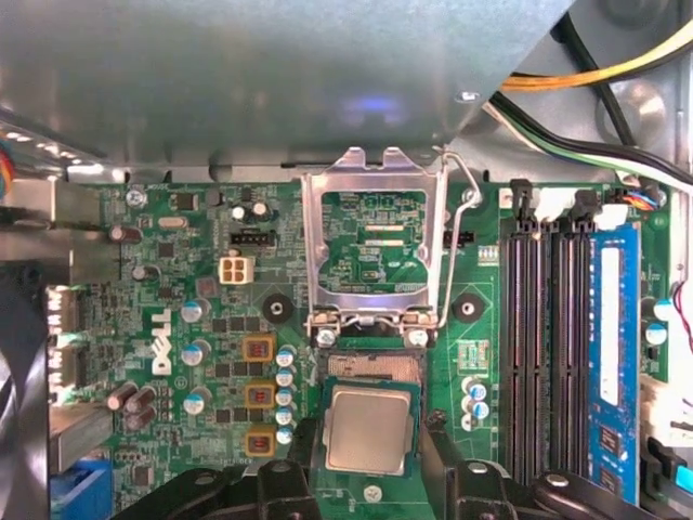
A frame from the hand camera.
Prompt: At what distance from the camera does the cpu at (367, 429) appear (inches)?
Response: The cpu at (367, 429) sits about 6.3 in away.

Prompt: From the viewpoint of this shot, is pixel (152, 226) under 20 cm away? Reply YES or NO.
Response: YES

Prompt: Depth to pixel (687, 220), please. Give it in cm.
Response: Somewhere near 17.2 cm.

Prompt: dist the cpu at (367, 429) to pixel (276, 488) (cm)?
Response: Looks like 7.4 cm.

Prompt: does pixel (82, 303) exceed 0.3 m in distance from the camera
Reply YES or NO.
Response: NO

